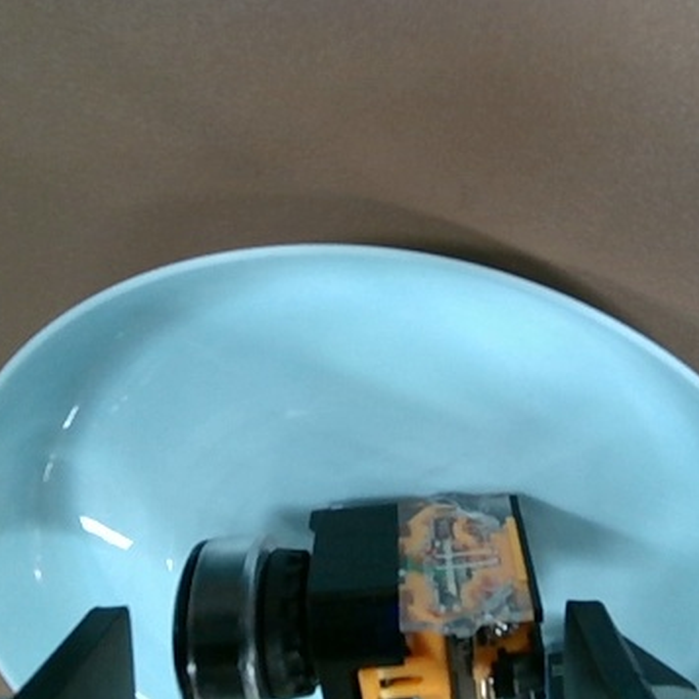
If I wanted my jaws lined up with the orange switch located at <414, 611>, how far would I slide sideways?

Around 1.3 centimeters right.

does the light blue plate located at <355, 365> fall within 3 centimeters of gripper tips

nope

